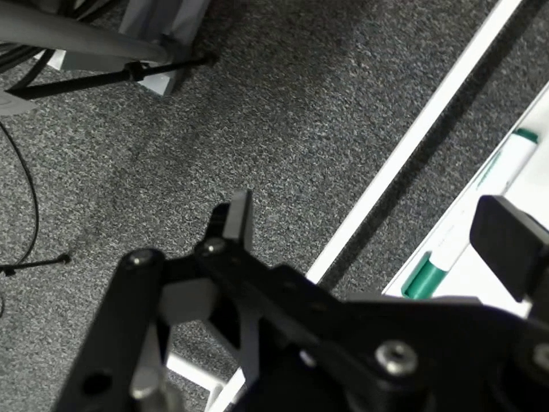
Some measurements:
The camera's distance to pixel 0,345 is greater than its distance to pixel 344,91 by twenty-seven centimetres.
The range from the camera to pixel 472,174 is ninety-three centimetres.
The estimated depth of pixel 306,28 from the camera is eighty-seven centimetres.
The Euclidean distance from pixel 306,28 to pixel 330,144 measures twenty-six centimetres.
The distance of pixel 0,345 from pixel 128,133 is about seventy-eight centimetres.
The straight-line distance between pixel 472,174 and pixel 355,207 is twenty-eight centimetres.
